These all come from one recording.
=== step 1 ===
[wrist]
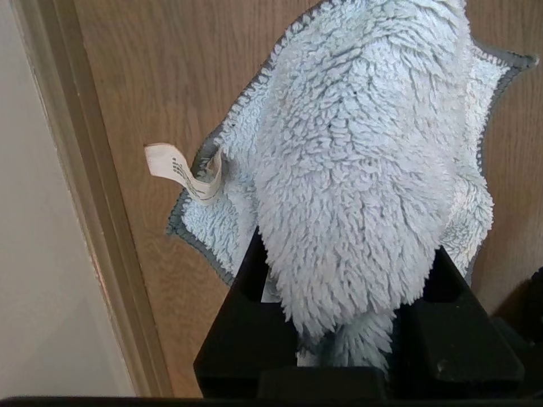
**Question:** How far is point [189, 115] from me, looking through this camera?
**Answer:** approximately 0.461 m

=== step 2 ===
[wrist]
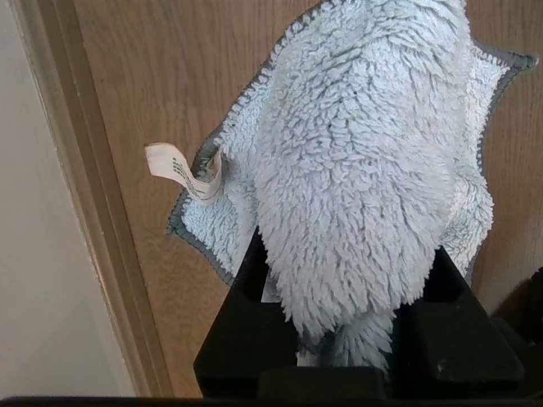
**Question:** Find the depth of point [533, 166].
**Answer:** approximately 0.444 m

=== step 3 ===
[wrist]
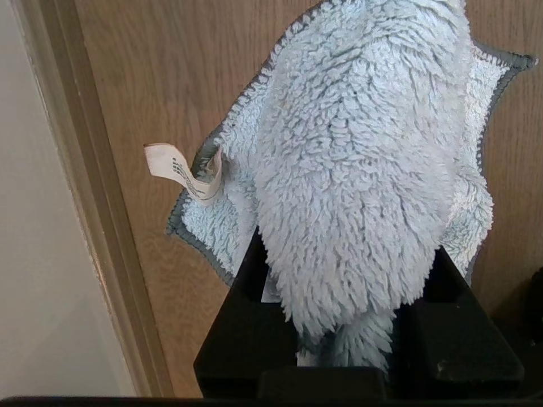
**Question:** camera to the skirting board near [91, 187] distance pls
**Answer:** approximately 0.447 m

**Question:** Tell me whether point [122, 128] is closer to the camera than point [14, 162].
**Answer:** no

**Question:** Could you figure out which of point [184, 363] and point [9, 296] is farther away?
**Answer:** point [184, 363]

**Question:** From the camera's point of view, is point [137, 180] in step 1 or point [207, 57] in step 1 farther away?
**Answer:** point [137, 180] in step 1

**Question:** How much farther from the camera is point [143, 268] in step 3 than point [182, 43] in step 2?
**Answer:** 0.130 m

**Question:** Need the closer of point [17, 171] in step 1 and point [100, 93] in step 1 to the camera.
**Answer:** point [17, 171] in step 1

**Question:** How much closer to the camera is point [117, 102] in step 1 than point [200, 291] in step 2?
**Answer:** 0.102 m

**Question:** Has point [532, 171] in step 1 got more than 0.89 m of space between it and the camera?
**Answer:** no

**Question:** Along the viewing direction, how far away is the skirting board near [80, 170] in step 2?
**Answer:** approximately 0.436 m

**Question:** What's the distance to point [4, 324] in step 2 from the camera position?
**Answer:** approximately 0.347 m

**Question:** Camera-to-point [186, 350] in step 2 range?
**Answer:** approximately 0.615 m

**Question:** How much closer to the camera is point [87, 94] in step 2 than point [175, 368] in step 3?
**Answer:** 0.189 m

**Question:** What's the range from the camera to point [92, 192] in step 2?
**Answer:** approximately 0.449 m

